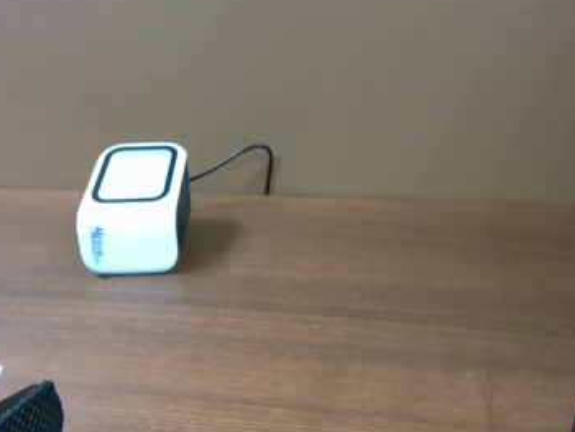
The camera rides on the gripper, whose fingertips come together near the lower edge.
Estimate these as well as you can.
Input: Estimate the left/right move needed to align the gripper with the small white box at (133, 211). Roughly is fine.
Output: left 164 mm
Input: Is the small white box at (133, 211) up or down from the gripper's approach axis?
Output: down
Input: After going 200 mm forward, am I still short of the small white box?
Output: yep
